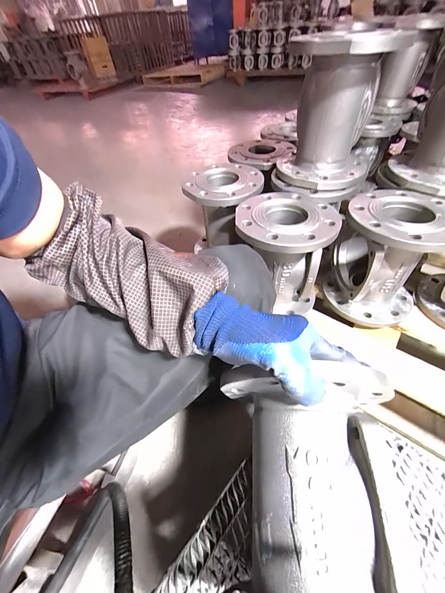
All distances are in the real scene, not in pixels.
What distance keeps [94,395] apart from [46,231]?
0.187 meters

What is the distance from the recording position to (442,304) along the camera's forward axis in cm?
52.9

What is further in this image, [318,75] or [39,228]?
[318,75]

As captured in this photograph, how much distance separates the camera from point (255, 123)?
6.622 ft

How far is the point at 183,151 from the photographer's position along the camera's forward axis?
5.882 feet

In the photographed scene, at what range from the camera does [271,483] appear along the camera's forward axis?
0.736 ft

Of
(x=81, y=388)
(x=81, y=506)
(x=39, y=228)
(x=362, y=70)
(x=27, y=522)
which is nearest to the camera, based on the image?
(x=39, y=228)

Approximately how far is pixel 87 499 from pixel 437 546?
0.600 m

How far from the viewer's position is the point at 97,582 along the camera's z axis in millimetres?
432

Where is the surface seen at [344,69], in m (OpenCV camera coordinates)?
(0.192, -0.359, 0.378)

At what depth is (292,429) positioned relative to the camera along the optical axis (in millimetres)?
234

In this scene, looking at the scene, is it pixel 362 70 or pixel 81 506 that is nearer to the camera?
pixel 362 70

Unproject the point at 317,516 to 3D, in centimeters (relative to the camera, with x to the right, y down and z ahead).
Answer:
(7.8, 18.1, 19.7)

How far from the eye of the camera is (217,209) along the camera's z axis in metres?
0.565

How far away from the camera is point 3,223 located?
0.178 meters

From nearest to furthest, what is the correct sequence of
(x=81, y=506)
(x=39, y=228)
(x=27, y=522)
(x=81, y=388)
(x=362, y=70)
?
(x=39, y=228), (x=81, y=388), (x=27, y=522), (x=362, y=70), (x=81, y=506)

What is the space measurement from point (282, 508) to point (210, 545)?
0.184 meters

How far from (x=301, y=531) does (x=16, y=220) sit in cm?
33.4

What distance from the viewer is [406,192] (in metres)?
0.475

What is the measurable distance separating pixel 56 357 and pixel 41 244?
0.136 m

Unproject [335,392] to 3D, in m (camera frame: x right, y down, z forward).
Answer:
(0.117, 0.099, 0.248)

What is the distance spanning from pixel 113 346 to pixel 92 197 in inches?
6.63
